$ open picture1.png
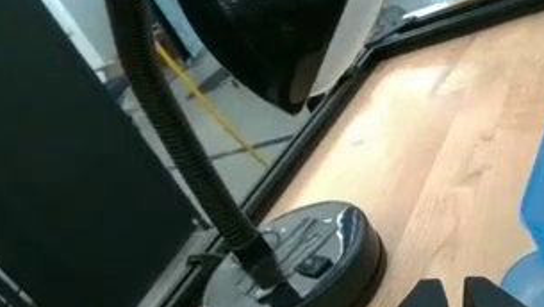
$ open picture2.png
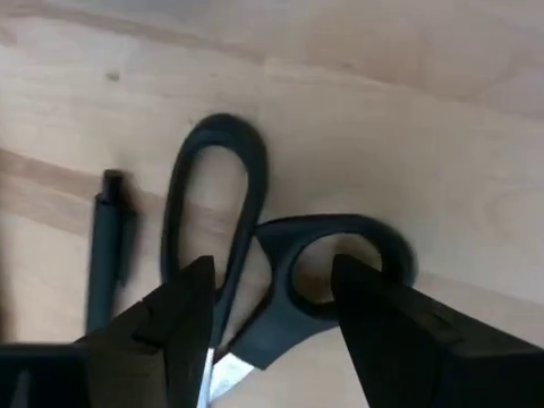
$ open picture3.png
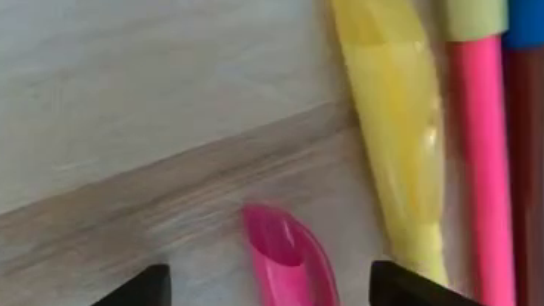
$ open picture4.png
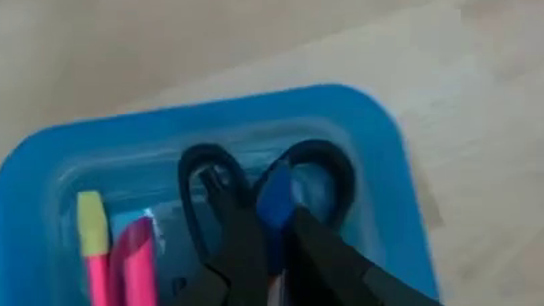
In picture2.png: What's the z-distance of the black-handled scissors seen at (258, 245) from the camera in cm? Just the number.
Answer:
11.1
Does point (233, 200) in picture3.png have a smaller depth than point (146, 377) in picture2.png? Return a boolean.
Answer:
false
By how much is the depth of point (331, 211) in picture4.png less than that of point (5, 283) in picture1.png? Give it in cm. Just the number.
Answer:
199.5
